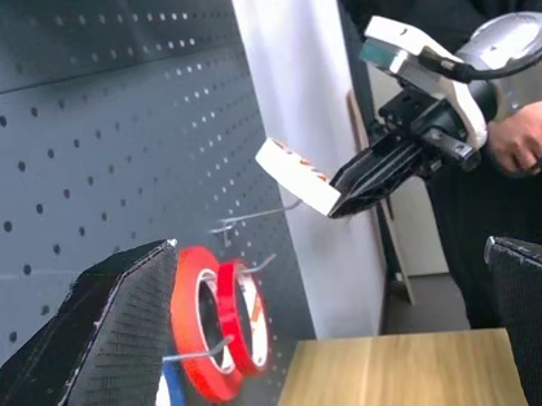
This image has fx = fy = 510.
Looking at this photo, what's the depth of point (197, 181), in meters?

Estimated at 0.484 m.

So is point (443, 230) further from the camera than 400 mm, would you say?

Yes

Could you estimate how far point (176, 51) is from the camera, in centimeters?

Looks like 47.4 cm.

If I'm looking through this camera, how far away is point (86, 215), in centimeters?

32.9 cm.

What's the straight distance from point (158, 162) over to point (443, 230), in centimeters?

Estimated: 57.9 cm.

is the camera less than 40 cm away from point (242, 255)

No

